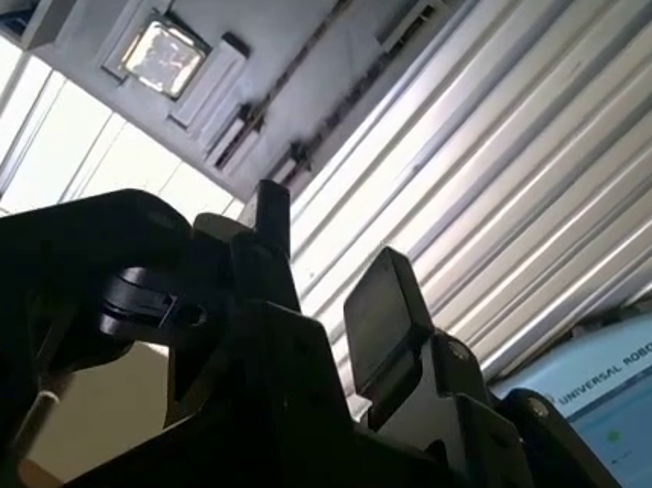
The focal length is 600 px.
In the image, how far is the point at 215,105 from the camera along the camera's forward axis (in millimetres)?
337

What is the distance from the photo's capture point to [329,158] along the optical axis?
0.355 meters

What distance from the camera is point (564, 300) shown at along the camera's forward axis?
41.3 centimetres

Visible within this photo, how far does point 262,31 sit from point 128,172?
120 millimetres

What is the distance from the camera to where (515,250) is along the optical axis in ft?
1.295

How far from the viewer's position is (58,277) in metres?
0.082

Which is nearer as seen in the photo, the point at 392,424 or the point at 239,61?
the point at 392,424

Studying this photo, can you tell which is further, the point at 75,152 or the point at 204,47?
the point at 75,152

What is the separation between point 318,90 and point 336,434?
0.283 m

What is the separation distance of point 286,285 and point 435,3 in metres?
0.236

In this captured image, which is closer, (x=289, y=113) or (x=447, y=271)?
(x=289, y=113)

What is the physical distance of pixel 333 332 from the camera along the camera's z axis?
422 mm

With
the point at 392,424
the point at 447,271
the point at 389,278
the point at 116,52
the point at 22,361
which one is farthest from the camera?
the point at 447,271

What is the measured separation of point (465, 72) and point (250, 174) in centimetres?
13.6

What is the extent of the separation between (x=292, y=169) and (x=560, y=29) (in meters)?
0.164

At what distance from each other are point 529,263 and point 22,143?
12.92 inches

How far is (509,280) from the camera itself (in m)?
0.405

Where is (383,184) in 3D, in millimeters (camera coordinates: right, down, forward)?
(35, -36, 372)

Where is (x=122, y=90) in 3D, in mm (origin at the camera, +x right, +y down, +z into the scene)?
(-114, -85, 333)

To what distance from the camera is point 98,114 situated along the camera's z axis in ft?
1.145

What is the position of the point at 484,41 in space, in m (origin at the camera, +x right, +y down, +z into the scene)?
(0.087, -0.111, 0.335)

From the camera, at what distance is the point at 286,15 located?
318 millimetres

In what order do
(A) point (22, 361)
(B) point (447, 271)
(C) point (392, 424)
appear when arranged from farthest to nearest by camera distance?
(B) point (447, 271), (C) point (392, 424), (A) point (22, 361)
